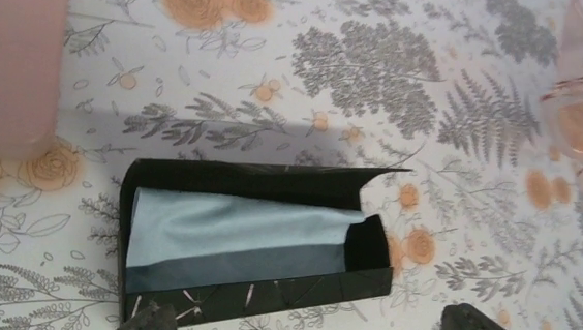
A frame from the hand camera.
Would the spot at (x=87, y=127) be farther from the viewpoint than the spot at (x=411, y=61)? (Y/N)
N
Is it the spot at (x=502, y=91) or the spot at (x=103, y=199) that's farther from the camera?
the spot at (x=502, y=91)
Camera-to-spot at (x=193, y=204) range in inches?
9.7 in
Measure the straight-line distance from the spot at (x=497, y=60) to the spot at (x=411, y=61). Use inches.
5.0 in
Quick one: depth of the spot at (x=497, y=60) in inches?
17.9 in
